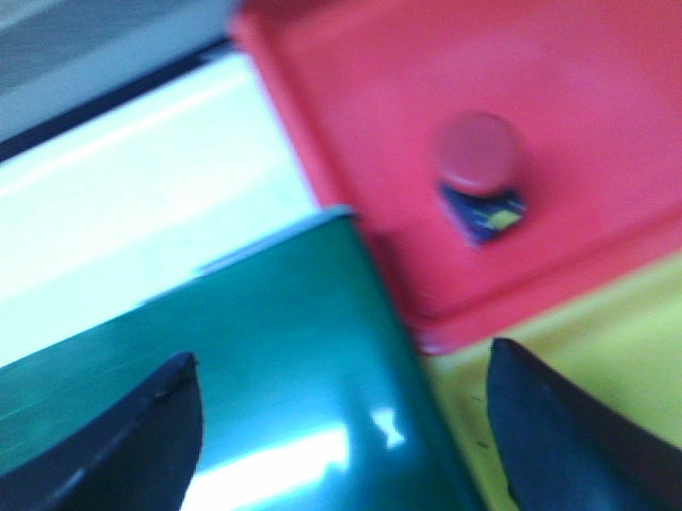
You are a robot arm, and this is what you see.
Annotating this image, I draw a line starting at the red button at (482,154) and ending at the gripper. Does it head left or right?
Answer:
left
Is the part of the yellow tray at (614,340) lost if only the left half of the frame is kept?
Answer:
yes
